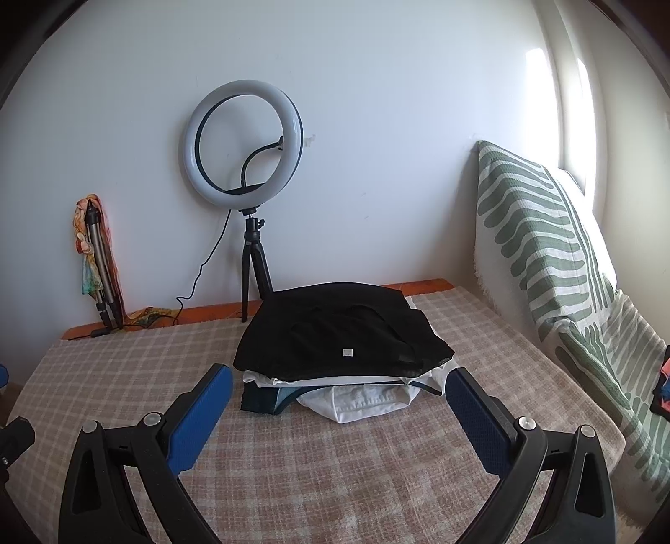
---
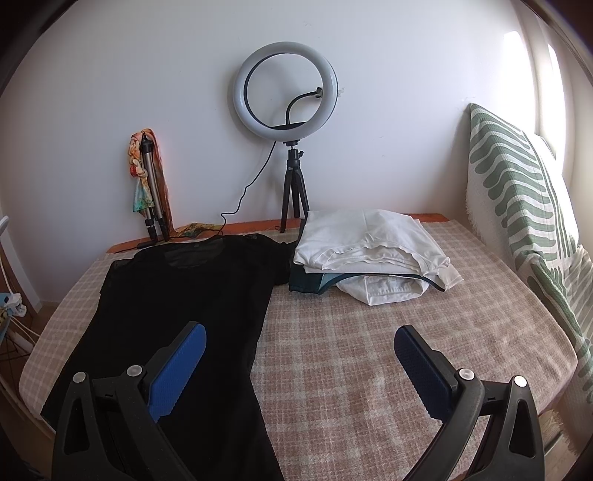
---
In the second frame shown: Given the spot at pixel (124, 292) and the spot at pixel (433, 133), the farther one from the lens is the spot at pixel (433, 133).
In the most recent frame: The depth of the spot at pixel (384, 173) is 60.2 cm.
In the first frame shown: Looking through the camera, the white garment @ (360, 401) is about 31.1 cm away.
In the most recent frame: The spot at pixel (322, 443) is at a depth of 17.6 cm.
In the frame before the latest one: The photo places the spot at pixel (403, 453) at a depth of 24.9 cm.
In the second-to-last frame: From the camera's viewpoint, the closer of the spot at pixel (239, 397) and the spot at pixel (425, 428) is the spot at pixel (425, 428).
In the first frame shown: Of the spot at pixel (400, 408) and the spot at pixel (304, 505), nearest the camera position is the spot at pixel (304, 505).
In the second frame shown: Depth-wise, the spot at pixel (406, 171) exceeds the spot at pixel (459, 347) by 35.2 cm.
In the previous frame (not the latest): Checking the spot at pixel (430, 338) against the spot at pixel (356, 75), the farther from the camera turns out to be the spot at pixel (356, 75).
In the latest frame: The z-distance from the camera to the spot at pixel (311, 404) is 21.6 cm.
